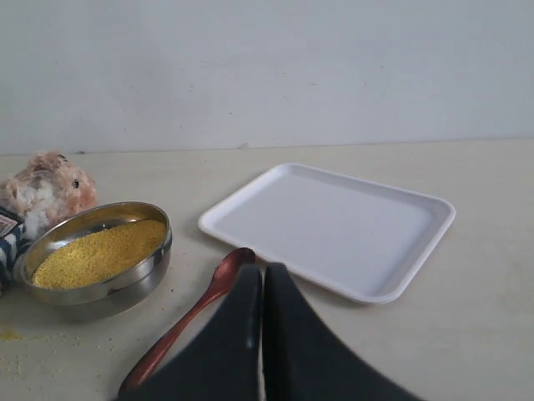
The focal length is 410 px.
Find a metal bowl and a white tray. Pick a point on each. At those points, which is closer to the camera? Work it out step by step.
Metal bowl: pixel (106, 298), depth ≈ 36.0 cm
White tray: pixel (356, 237), depth ≈ 45.5 cm
Comparison: 36.0 < 45.5
Answer: metal bowl
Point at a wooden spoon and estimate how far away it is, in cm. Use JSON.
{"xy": [225, 275], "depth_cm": 42.5}
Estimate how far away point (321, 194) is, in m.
0.547
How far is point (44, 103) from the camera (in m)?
0.760
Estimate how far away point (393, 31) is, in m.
0.571
